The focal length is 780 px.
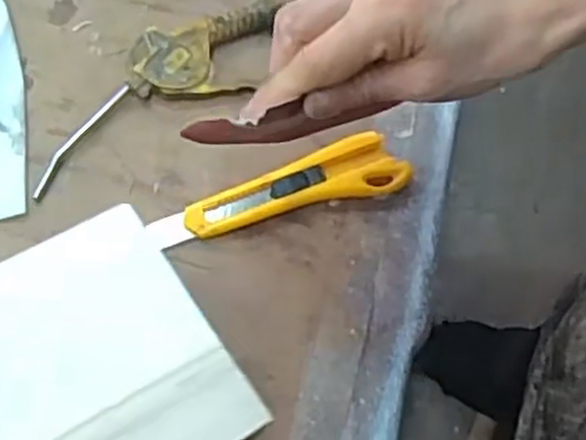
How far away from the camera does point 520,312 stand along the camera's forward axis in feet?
4.113

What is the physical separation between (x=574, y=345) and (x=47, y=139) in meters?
0.376

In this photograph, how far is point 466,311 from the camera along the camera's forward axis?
125.5cm

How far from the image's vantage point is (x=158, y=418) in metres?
0.313

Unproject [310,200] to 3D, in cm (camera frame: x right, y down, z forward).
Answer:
(1.0, -1.2, 50.2)

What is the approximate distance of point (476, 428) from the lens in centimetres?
113.8

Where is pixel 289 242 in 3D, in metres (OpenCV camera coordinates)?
(-0.003, 0.014, 0.502)

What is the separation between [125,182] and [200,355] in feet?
0.658

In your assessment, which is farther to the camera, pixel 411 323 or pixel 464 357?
pixel 464 357

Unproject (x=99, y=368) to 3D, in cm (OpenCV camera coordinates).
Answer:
(-8.0, 6.2, 32.0)

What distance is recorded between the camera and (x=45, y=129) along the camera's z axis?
1.666ft

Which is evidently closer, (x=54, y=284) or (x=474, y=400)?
(x=54, y=284)

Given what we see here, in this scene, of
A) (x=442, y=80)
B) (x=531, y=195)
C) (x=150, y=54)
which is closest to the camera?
(x=442, y=80)

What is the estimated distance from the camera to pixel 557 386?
0.544 m

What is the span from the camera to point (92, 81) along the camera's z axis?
528 millimetres

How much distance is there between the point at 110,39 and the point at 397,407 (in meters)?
0.310

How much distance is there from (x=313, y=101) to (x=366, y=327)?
0.196 m

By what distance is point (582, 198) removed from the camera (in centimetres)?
128.1

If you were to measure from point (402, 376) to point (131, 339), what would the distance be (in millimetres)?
204

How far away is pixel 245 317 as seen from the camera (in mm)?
481

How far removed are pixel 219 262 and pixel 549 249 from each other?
2.959 ft

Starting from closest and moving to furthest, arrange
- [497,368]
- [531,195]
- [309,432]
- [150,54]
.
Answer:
1. [309,432]
2. [150,54]
3. [497,368]
4. [531,195]

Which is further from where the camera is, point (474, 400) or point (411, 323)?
point (474, 400)
